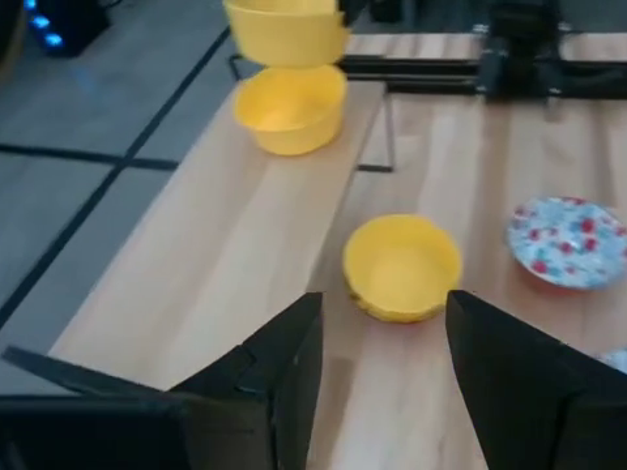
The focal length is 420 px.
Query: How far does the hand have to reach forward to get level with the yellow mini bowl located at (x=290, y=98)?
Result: around 409 mm
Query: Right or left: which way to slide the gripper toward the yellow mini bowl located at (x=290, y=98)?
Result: left
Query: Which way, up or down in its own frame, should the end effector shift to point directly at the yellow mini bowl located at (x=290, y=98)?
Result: up
